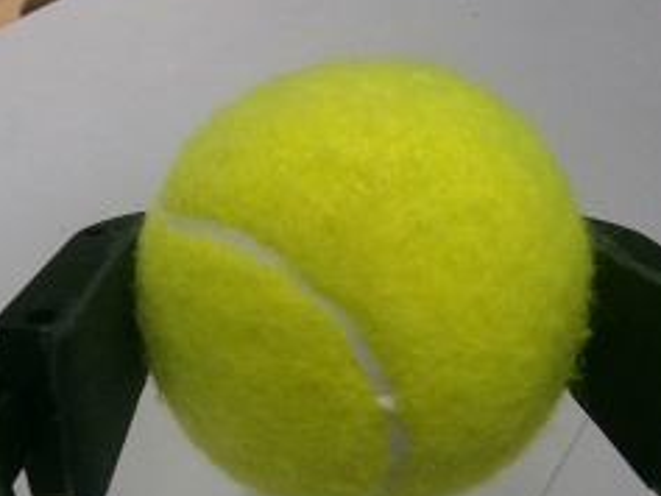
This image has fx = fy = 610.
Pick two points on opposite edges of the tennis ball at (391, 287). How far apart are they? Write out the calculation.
Real size ~ 6.6 cm
Edges: (138, 287), (587, 287)
Apparent size = 587 - 138 = 449 px
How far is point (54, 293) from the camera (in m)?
0.082
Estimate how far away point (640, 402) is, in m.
0.089
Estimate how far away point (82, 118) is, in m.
0.255
